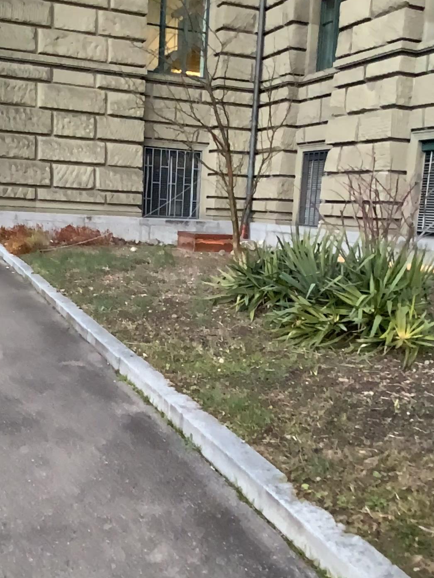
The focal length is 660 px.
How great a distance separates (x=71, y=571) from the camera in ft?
7.34

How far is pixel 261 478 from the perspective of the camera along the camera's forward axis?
281cm

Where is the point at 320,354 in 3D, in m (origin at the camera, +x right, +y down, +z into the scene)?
(0.75, 0.48, 4.80)

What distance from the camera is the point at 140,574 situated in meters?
2.25

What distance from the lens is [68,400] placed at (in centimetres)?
399

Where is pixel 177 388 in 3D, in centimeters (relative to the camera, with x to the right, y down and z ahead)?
(-24, 62, 405)

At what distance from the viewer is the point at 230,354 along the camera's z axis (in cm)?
477

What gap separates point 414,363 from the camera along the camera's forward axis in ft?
15.0

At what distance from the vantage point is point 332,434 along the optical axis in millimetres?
3234

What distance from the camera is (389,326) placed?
16.5 feet

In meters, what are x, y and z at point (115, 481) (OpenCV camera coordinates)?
(-0.46, 0.88, 2.95)

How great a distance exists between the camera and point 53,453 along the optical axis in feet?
10.6
